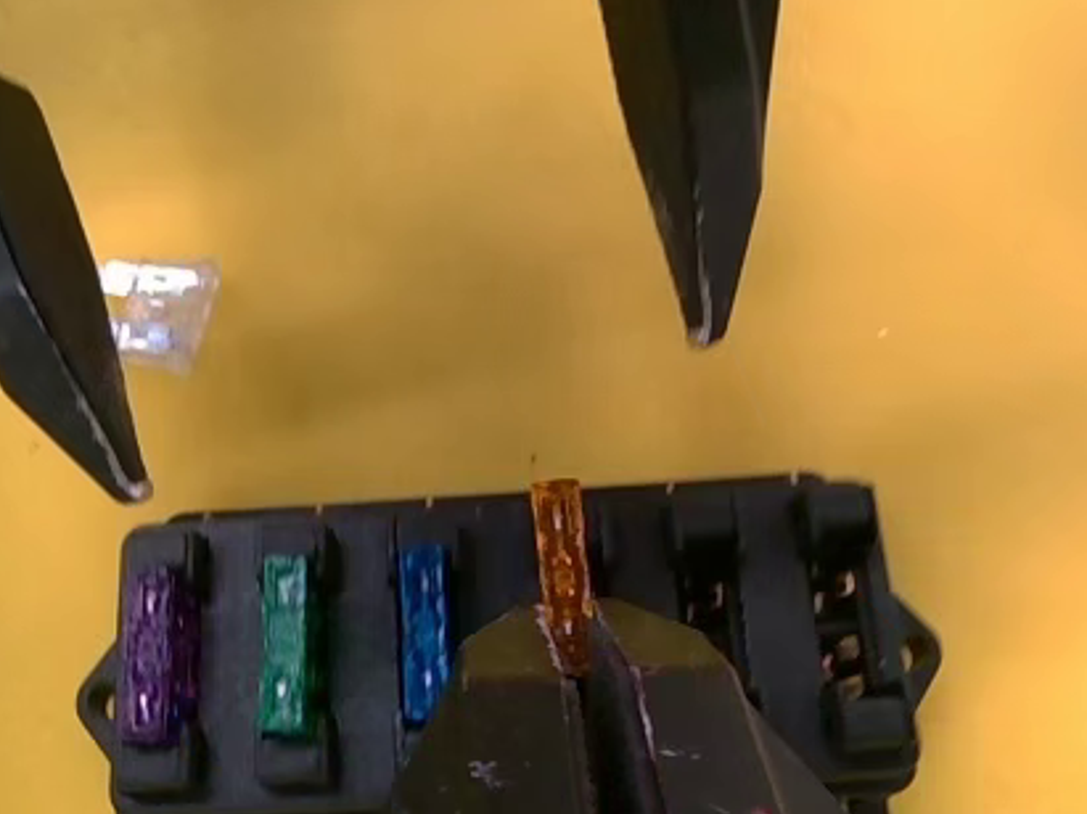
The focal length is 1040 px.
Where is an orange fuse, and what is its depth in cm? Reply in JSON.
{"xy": [562, 537], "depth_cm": 10.9}
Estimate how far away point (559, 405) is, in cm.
15.6
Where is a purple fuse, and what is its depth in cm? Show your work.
Position in the image: (162, 627)
Edges: (153, 747), (163, 567)
Apparent size = √((163 - 153)² + (747 - 567)²) = 180 px
Real size ≈ 2.2 cm
Depth = focal length · real size / apparent size = 1040 · 2.2 / 180 = 12.7 cm
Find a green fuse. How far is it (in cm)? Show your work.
Position in the image: (292, 680)
Edges: (288, 738), (294, 556)
Apparent size = √((294 - 288)² + (738 - 556)²) = 182 px
Real size ≈ 2.2 cm
Depth = focal length · real size / apparent size = 1040 · 2.2 / 182 = 12.6 cm
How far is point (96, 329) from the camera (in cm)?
12.2
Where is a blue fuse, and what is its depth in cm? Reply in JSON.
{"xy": [427, 564], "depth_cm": 12.9}
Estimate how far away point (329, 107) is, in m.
0.174
